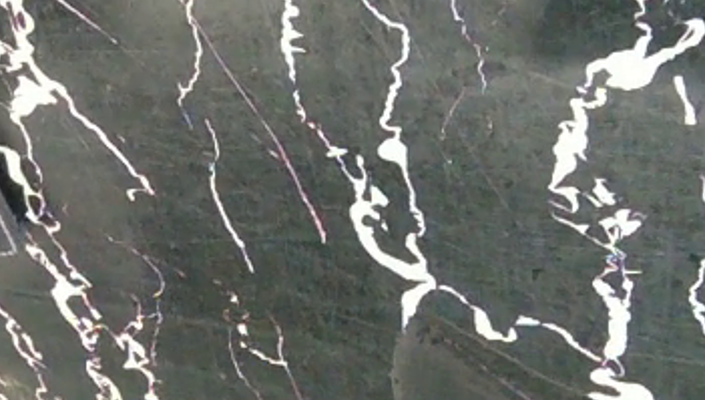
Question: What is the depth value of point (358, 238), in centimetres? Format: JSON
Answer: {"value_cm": 24.3}

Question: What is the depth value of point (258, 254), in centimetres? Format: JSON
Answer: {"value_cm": 25.9}

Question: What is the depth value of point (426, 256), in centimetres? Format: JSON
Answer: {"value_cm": 23.8}

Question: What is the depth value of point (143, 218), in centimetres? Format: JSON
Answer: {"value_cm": 26.8}

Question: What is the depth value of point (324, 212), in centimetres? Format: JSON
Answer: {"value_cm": 24.2}

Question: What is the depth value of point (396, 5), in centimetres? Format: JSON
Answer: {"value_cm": 19.8}

